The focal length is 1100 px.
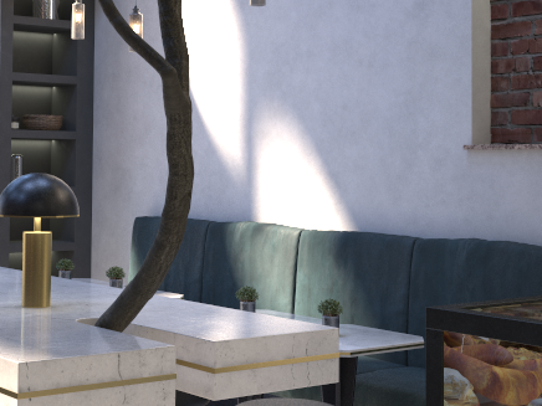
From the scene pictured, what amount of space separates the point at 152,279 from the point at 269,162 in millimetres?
3969

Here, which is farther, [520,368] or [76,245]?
[76,245]

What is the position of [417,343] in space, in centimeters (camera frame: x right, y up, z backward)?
(62, -60, -484)

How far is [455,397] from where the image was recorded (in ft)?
5.18

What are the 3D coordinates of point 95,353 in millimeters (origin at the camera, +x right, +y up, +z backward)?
(-418, -356, -2627)

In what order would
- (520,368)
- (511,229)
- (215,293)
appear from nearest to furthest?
(520,368) → (511,229) → (215,293)

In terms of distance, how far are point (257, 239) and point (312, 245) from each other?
482mm

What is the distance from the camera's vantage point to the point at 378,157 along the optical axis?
20.1 ft

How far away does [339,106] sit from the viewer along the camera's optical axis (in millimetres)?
6361

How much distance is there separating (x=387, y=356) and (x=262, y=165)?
161 centimetres

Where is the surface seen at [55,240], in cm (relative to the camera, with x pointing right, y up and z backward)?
(-169, -29, -862)

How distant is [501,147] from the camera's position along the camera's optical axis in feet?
17.9

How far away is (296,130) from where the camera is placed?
6.66 m

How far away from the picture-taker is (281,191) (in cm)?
677

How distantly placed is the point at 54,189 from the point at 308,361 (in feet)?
3.12

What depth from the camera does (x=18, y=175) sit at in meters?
8.16

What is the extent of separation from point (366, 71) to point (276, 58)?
2.58 ft

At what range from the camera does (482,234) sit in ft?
18.4

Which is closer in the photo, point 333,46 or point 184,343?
point 184,343

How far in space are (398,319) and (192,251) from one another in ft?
6.05

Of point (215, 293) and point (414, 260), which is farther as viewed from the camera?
point (215, 293)

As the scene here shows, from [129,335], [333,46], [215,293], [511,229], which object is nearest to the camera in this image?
[129,335]

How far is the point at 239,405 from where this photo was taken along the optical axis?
357 cm
